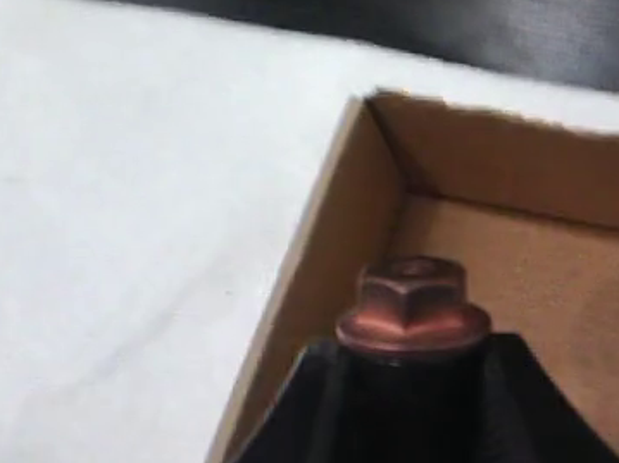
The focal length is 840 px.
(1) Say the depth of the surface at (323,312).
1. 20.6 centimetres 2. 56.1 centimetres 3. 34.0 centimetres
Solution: 1.
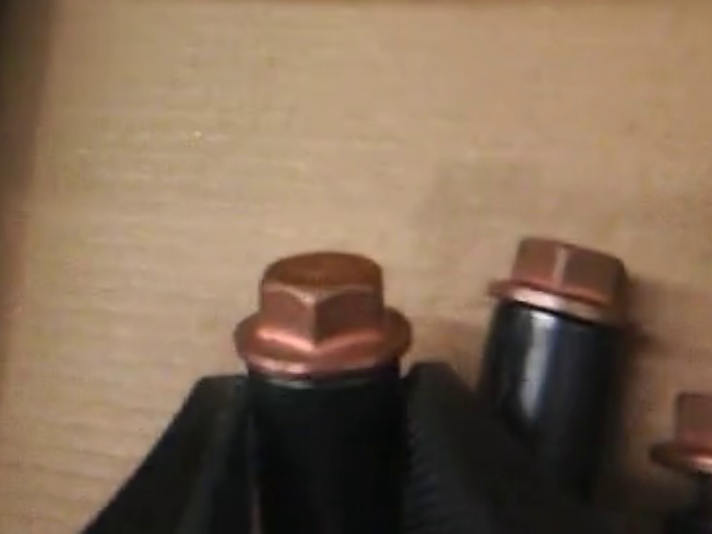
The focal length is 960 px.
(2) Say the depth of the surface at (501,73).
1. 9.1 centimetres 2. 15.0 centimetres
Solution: 2.
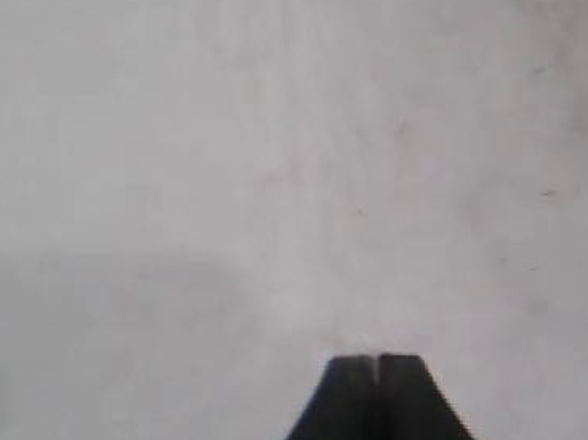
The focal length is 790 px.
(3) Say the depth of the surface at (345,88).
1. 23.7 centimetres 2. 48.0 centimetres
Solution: 1.
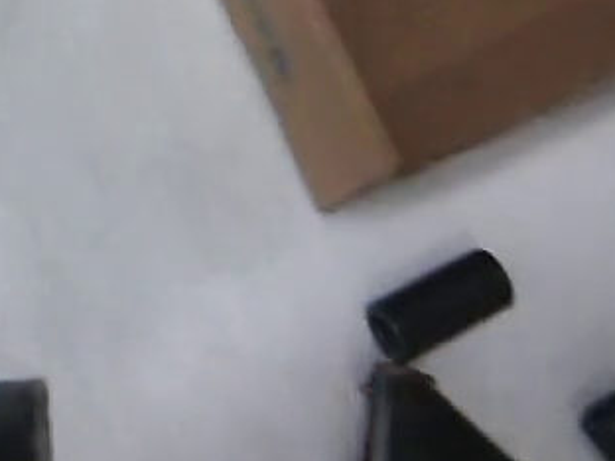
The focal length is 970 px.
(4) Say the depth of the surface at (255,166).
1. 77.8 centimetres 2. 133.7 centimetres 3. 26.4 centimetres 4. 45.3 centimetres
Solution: 3.
